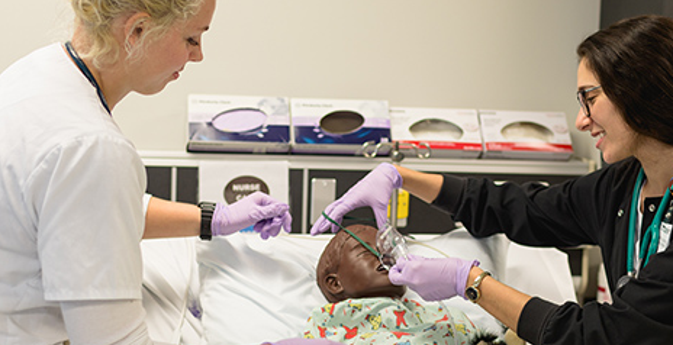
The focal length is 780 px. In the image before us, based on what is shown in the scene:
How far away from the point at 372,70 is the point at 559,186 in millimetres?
872

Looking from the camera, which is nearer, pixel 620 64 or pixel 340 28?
pixel 620 64

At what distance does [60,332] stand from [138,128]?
1.29 metres

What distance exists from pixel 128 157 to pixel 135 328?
0.25 meters

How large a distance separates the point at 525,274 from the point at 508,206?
35 cm

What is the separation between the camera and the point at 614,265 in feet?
5.36

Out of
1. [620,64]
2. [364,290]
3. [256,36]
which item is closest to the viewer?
[620,64]

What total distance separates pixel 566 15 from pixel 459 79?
0.43m

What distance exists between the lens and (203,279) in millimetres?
2072

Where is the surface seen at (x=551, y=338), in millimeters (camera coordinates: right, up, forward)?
(388, -300, 1417)

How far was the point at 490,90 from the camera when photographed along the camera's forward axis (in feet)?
8.69

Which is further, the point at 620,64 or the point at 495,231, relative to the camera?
the point at 495,231

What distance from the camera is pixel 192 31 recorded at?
1248mm

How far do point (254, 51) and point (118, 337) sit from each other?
1507mm

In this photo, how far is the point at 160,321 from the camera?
6.20 feet

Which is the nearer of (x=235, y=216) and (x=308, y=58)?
(x=235, y=216)

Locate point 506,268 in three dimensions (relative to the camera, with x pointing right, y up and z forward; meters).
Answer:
(0.47, -0.27, 2.18)

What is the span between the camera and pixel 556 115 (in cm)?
262

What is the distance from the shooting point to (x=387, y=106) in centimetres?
250

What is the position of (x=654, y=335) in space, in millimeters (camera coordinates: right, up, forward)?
(537, -276, 1333)

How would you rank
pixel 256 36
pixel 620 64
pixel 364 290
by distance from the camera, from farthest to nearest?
pixel 256 36 > pixel 364 290 > pixel 620 64

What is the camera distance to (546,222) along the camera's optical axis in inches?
73.5

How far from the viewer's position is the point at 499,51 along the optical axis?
2.64 meters
